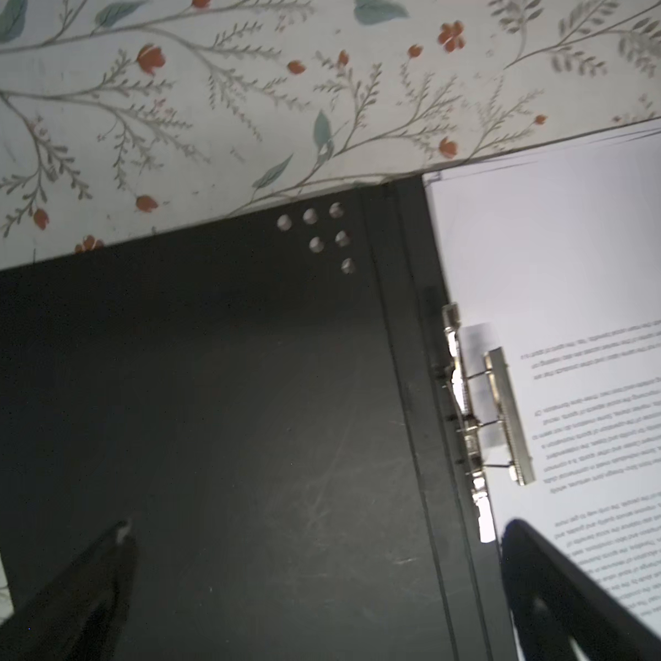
If I rotate the picture 270 degrees clockwise, is the gripper below or above the metal clip at (510, 417)?
Below
Which edge of the photo, right or left, is the metal clip at (510, 417) nearer to?
Right
In standard image coordinates, is the x value of the open folder at (189, 401) less than half the image width?
Yes
With 12 o'clock as straight ahead, which is closer to the direction of the open folder at (189, 401) for a viewer at the camera looking where it looks: 3 o'clock or 9 o'clock?
9 o'clock
